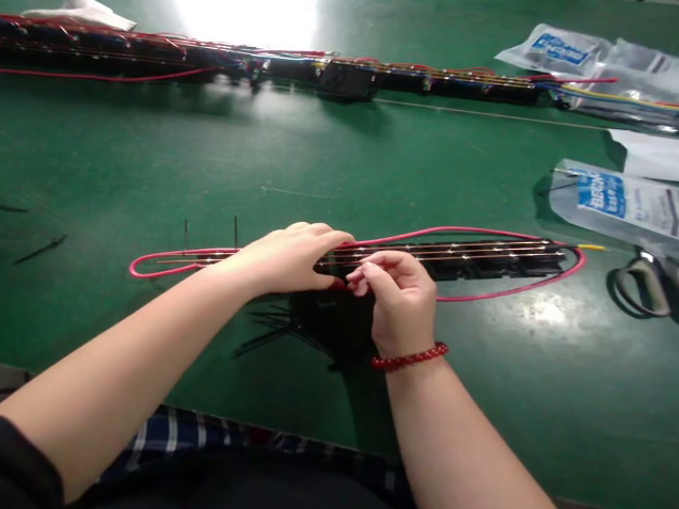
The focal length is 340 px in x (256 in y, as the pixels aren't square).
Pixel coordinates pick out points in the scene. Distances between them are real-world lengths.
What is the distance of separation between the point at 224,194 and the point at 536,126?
0.529 metres

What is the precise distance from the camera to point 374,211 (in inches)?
18.04

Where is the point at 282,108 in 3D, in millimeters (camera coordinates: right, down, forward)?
(-95, -327, 525)

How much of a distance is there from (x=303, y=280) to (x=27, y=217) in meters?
0.396

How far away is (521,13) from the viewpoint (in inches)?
28.14

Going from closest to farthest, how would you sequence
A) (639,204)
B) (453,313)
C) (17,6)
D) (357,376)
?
(357,376)
(453,313)
(639,204)
(17,6)

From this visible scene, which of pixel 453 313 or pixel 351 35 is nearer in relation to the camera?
pixel 453 313

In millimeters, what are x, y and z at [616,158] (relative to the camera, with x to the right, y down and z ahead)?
(413, -198, 559)

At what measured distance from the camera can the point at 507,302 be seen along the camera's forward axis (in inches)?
17.05

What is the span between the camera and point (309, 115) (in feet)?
1.712

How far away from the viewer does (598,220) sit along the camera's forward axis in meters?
0.469

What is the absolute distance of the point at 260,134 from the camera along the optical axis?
493mm

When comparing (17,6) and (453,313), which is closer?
(453,313)

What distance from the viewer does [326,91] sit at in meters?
0.533

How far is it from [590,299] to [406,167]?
0.964ft

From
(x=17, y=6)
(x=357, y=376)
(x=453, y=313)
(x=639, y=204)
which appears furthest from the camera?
(x=17, y=6)

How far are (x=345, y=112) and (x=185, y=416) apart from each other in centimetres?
59.5

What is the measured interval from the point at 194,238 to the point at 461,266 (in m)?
0.318

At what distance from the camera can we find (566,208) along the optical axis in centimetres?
48.7

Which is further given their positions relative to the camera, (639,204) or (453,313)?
(639,204)

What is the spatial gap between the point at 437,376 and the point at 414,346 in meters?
0.034

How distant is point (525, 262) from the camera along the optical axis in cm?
43.1

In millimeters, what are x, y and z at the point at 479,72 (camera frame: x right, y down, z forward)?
(238, -410, 555)
